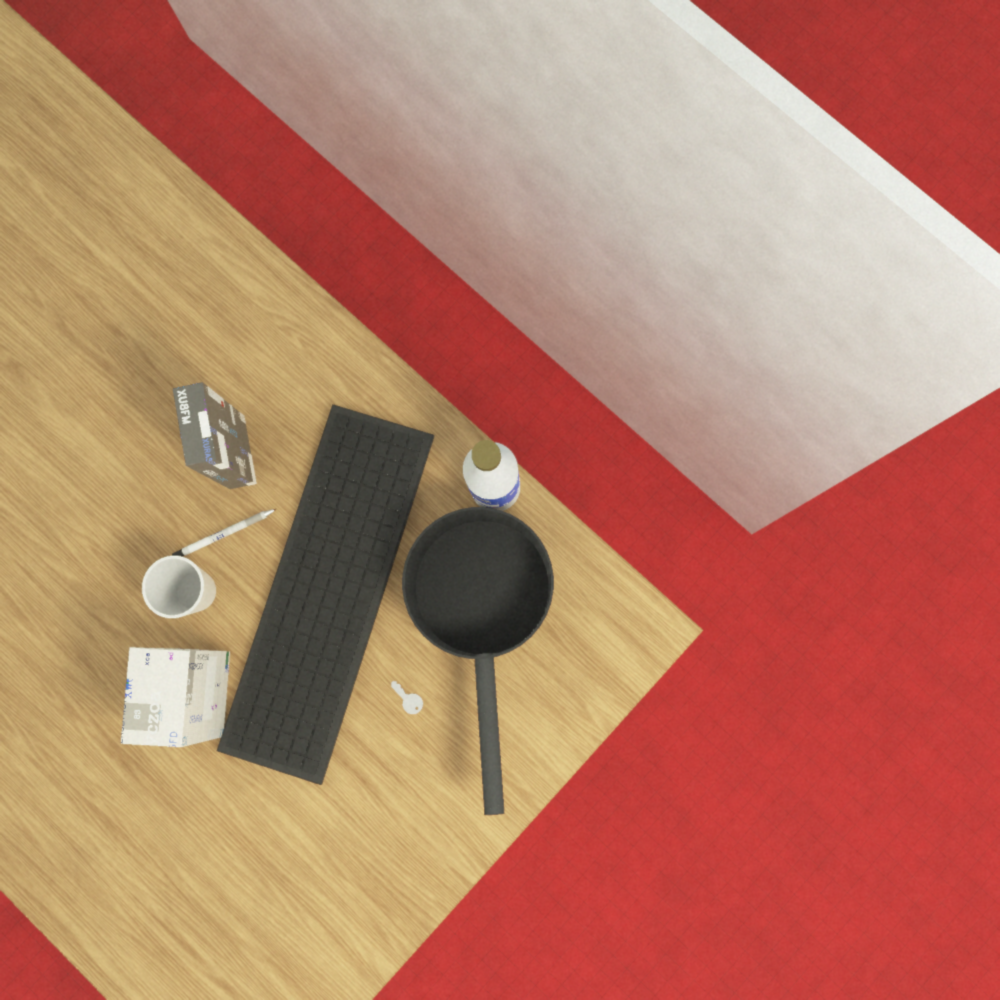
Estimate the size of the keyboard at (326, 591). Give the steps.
Physical size ≈ 43.3 cm
Edge pixels: (269, 768), (383, 419)
Apparent size = √((383 − 269)² + (768 − 419)²) = 367 px
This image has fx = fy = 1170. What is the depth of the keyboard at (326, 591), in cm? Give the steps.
Depth = focal length × physical size ÷ apparent size = 1170 × 43.3 ÷ 367 = 138.0 cm
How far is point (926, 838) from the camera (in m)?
2.03
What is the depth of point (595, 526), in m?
2.12
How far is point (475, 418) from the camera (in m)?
2.16
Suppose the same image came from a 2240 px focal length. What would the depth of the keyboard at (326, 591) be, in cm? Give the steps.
Depth = focal length × physical size ÷ apparent size = 2240 × 43.3 ÷ 367 = 264.3 cm
